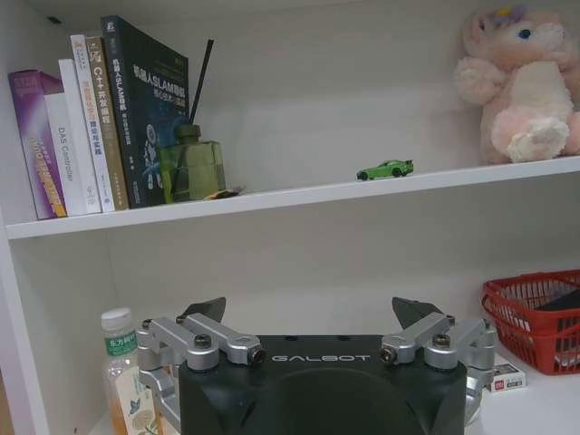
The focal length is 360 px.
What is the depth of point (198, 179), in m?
0.553
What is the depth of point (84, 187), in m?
0.494
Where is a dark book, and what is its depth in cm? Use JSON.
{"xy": [148, 72], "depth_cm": 53.4}
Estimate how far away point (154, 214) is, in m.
0.447
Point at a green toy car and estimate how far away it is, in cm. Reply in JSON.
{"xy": [391, 168], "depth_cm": 50.5}
